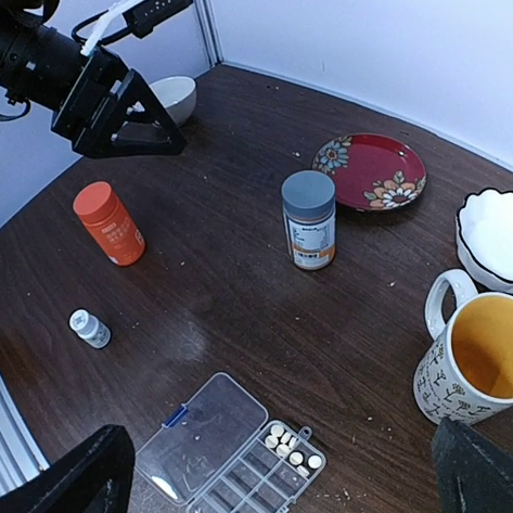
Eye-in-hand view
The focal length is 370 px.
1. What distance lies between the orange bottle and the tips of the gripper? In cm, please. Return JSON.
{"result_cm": 36.2}
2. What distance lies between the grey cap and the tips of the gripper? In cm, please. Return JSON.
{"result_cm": 28.0}
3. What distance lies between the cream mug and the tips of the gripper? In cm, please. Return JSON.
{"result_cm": 28.2}
